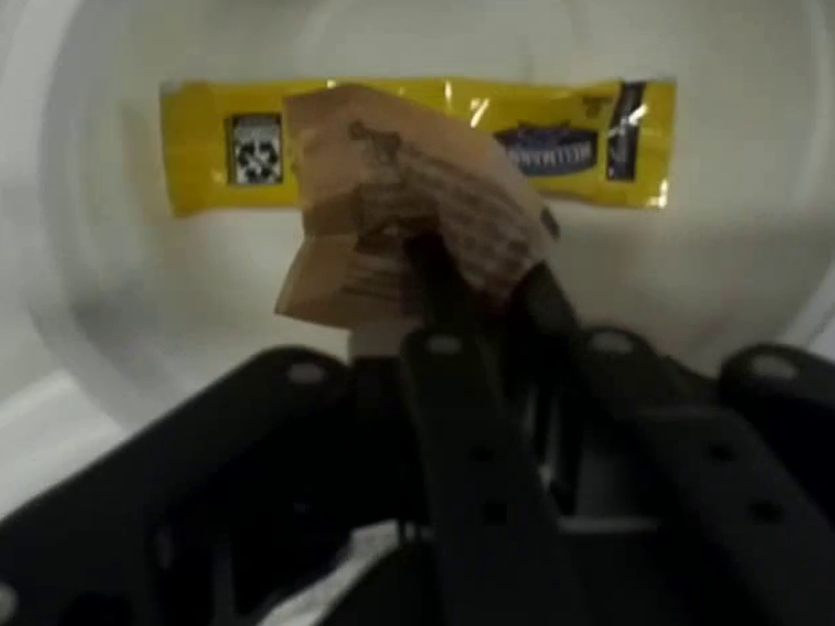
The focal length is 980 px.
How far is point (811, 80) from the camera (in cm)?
18.2
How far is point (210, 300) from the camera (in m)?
0.203
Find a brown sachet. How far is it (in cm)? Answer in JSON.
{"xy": [408, 174], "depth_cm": 15.5}
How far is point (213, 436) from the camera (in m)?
0.107
